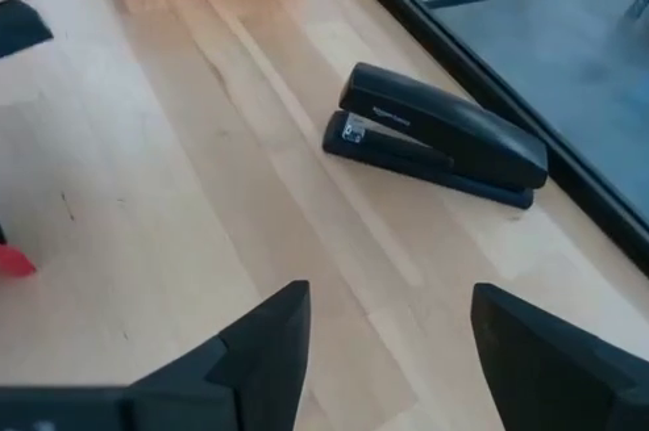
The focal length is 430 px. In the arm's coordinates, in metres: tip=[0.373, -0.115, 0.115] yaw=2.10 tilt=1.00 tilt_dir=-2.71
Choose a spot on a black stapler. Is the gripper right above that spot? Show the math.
Black stapler: pixel (475, 155)
Where the gripper would land: (327, 421)
Offset right in the picture: about 0.089 m
Offset up in the picture: about 0.161 m
Picture right, in the arm's axes = (cos(yaw), sin(yaw)) = (cos(2.10), sin(2.10)) = (-0.505, 0.863)
Picture up, in the arm's axes = (-sin(yaw), cos(yaw)) = (-0.863, -0.505)
Move = offset right * picture right + offset up * picture up = 0.089 * (-0.505, 0.863) + 0.161 * (-0.863, -0.505) = (-0.184, -0.004) m
Goal = tip + move = (0.373, -0.115) + (-0.184, -0.004) = (0.189, -0.119) m
Distance to move = sqrt((-0.184)^2 + (-0.004)^2) = 0.184 m
Lined up (within 0.02 m)? 0.184 >= 0.02, so no
